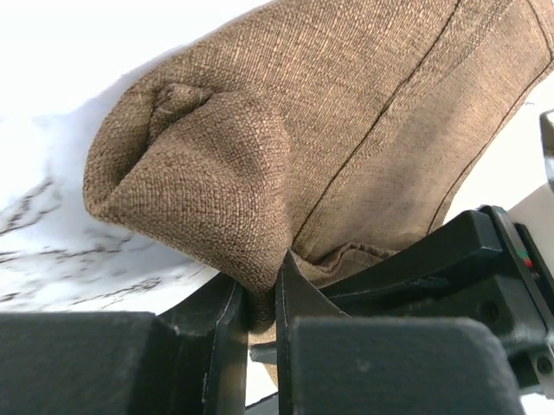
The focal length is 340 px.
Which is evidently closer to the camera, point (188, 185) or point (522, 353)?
point (188, 185)

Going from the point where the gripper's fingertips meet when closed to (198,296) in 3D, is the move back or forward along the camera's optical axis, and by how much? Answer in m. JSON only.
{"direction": "back", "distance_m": 0.059}

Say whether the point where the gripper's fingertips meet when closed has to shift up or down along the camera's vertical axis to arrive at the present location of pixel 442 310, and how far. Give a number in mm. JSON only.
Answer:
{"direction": "down", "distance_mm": 23}

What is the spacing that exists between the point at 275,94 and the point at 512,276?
4.47 inches

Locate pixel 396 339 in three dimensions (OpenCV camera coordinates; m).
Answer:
(0.011, 0.012, 0.032)

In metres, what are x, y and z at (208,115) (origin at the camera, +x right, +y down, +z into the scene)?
(-0.020, -0.027, 0.096)

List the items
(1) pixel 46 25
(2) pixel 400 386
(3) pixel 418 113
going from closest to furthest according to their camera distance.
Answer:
(2) pixel 400 386 < (1) pixel 46 25 < (3) pixel 418 113

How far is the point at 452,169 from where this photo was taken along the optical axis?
22.8cm

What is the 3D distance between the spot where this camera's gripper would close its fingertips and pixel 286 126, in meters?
0.056

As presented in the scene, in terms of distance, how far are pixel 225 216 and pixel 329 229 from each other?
0.315 ft

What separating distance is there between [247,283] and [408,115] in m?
0.113

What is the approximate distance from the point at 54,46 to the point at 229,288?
0.072 m

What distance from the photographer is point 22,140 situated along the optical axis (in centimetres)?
8.2

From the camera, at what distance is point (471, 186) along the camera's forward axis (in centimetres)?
28.4

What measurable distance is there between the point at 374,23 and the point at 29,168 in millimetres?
116

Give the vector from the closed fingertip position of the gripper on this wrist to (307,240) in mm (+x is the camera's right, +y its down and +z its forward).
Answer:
(21, -4, 27)

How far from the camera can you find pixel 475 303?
0.128 m

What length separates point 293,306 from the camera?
82 millimetres

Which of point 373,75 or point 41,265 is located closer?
point 41,265

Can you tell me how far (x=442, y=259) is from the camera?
0.148 meters

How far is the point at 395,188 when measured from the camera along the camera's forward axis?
0.666 feet

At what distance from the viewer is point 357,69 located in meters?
0.127

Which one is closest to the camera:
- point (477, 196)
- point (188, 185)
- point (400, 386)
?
point (400, 386)

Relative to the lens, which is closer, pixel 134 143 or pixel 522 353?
pixel 134 143

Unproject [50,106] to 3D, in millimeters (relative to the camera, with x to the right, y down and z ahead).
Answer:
(-55, -25, 81)

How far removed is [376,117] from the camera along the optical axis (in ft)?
0.487
